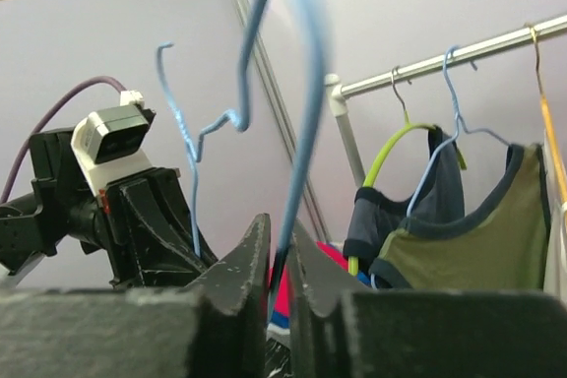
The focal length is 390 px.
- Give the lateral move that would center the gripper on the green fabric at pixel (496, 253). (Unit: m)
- Right: 0.268 m.
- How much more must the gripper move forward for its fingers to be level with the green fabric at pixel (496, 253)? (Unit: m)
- Approx. 0.148 m.
